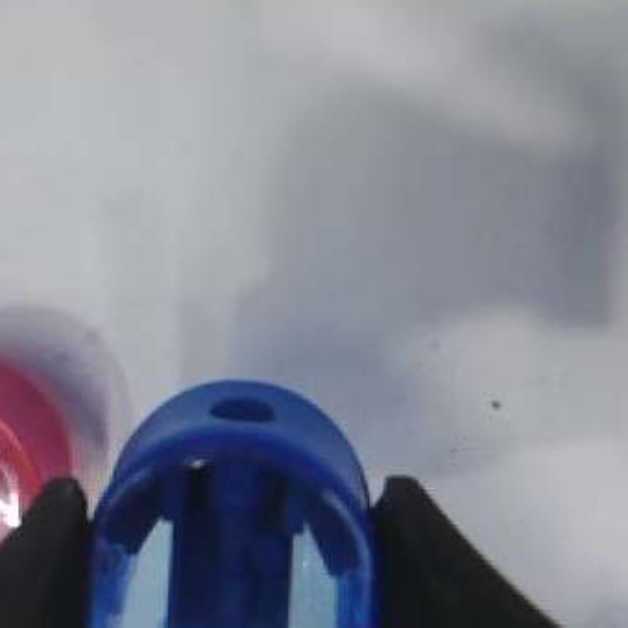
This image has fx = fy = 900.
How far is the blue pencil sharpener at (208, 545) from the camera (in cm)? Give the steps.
Real span ≈ 3.2 cm
Opposite edges: (95, 541), (373, 551)
Span in the image = √((373 − 95)² + (551 − 541)²) = 278 px
Depth = focal length × real span ÷ span in the image = 900 × 3.2 ÷ 278 = 10.4 cm
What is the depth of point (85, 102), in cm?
14.1
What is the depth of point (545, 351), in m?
0.142
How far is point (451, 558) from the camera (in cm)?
9.4
